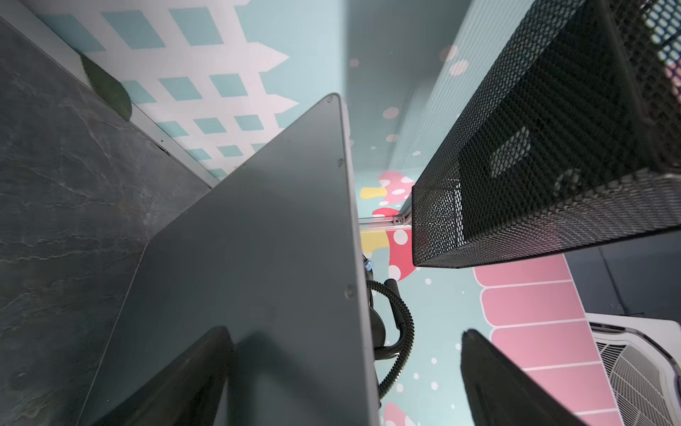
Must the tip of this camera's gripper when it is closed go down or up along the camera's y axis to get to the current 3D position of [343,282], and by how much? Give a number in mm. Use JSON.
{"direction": "up", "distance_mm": 25}

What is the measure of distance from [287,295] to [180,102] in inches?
11.80

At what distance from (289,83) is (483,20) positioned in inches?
7.87

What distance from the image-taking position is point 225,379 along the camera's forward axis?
0.096 m

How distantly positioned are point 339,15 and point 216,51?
123 millimetres

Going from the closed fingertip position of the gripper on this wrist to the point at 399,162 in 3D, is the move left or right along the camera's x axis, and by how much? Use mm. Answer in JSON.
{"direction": "right", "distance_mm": 109}

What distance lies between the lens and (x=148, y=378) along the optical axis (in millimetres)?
133

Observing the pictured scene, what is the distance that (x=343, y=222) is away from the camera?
0.095m

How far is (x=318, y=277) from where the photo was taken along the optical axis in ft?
0.303

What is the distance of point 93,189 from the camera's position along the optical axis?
0.219m

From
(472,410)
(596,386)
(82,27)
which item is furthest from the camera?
(596,386)

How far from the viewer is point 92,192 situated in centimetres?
21.8

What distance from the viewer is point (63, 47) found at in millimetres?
210

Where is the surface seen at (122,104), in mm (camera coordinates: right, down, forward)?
(-245, -106, 264)

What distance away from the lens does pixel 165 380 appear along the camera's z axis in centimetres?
6.8

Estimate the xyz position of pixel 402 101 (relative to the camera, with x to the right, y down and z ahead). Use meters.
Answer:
(0.078, -0.130, 0.314)

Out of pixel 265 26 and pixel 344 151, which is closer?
pixel 344 151

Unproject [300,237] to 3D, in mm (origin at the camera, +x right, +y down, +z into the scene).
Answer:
(-19, 13, 105)

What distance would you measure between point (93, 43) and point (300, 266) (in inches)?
11.53

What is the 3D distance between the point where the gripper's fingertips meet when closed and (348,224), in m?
0.044

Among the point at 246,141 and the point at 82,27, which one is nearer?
the point at 82,27

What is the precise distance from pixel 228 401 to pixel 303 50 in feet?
0.849

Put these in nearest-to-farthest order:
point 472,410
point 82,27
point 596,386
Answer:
point 472,410 → point 82,27 → point 596,386

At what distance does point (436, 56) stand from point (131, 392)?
0.357 m

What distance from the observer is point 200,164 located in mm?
406

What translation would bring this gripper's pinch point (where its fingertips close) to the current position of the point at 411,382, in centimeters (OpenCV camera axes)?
(17.4, 37.1, 51.3)

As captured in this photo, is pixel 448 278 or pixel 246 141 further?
pixel 448 278
